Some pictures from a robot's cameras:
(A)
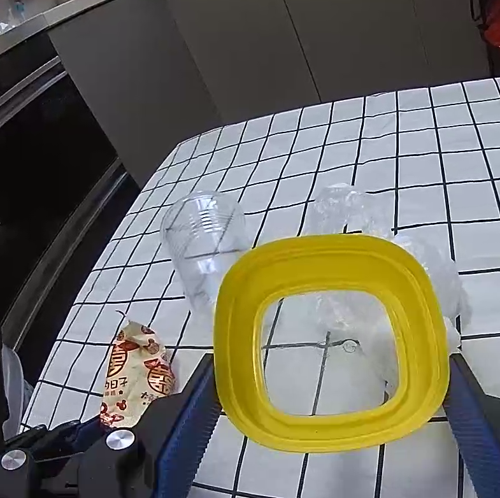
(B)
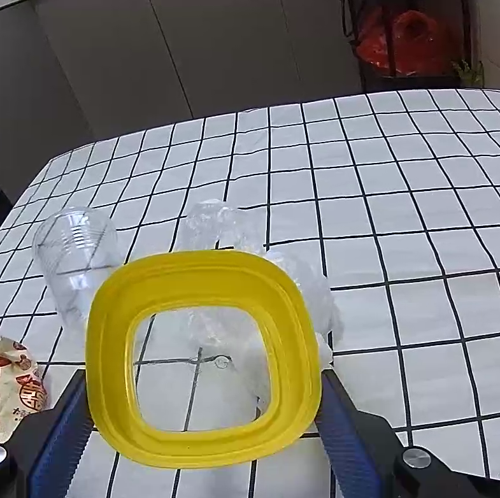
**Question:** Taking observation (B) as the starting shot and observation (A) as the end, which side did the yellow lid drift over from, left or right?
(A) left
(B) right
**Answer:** A

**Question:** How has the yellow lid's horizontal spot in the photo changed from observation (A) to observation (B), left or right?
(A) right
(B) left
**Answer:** B

